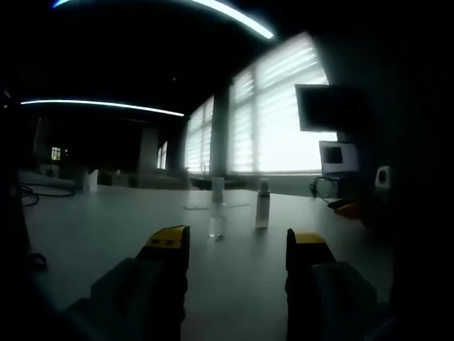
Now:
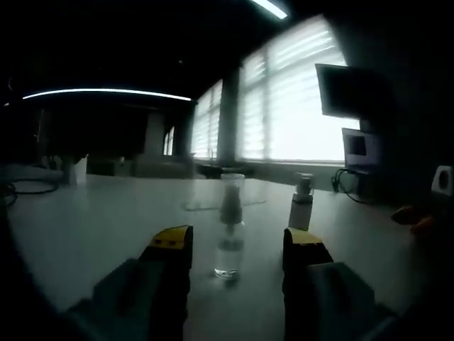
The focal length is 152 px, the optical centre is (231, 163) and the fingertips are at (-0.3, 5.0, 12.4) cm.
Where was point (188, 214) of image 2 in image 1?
[185, 221]
